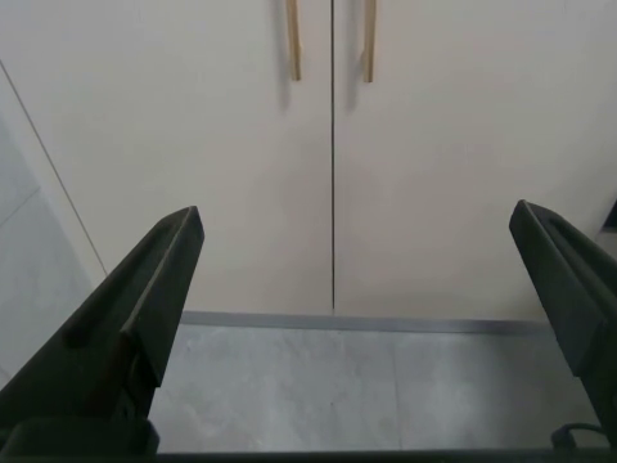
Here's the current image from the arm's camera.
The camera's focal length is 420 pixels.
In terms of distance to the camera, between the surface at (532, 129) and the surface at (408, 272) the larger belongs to the surface at (408, 272).
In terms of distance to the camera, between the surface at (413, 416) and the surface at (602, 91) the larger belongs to the surface at (413, 416).
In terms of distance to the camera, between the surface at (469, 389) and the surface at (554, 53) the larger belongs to the surface at (469, 389).
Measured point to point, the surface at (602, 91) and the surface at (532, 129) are 8.3 cm apart.
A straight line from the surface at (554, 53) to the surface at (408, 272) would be 37.1 cm long.
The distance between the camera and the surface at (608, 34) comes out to 42.2 cm.
